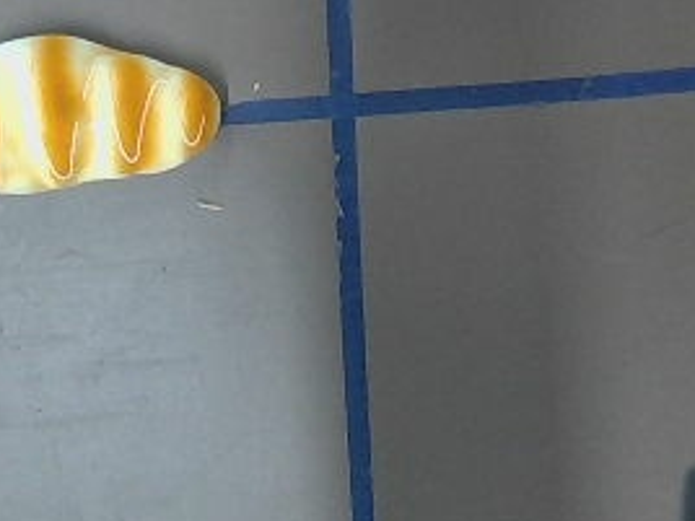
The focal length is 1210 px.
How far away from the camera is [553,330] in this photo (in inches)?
20.85

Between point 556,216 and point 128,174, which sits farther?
point 556,216

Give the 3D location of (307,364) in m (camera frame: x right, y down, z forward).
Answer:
(-0.018, 0.044, 0.524)

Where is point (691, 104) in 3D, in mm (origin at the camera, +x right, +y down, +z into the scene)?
(140, -64, 512)

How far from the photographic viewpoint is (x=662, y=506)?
552mm

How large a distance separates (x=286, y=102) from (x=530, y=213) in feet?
0.37

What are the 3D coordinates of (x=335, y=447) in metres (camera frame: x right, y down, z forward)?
(-0.006, 0.081, 0.534)

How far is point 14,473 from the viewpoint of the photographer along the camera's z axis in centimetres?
52.5

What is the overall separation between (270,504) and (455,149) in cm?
17.5

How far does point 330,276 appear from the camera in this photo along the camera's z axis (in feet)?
1.69

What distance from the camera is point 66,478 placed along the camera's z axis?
52.8cm

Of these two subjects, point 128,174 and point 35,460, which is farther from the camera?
point 35,460

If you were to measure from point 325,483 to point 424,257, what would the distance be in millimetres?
109

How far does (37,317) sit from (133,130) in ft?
0.33

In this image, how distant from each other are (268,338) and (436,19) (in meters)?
0.15

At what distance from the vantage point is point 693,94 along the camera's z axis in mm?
511

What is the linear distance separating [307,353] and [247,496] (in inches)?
2.75

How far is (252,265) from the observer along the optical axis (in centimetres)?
51.3

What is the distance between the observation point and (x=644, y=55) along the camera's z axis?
1.659 ft

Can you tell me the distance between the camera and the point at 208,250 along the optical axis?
1.671ft
